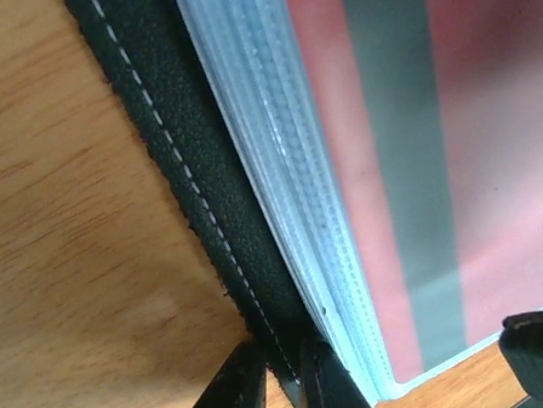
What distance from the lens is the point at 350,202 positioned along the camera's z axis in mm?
71

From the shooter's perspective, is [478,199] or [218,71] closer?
[218,71]

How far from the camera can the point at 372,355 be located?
3.58 inches

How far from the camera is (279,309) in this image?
0.282 feet

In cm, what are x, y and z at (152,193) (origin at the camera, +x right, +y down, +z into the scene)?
(-1.8, -0.2, 7.2)

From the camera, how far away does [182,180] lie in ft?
0.226

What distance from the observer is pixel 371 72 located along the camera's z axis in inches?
2.41

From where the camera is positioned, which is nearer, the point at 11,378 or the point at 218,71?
the point at 218,71

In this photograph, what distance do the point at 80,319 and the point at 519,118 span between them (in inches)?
3.04

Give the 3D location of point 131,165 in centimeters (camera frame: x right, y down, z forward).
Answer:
(-2.0, -0.5, 6.8)

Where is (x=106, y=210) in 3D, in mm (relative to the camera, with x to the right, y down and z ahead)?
(-24, 1, 70)

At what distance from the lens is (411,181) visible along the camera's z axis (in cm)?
7.2

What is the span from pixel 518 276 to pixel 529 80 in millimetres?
42

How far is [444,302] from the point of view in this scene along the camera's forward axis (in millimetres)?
90

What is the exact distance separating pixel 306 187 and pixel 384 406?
0.267 feet

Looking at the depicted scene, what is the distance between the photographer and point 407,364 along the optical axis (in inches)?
3.78

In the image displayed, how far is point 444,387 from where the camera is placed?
0.424 ft

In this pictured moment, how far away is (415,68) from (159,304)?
5.5 centimetres

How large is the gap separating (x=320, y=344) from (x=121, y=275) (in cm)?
3.8

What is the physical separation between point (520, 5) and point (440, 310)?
0.055 metres

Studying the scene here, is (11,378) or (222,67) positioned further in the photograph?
(11,378)
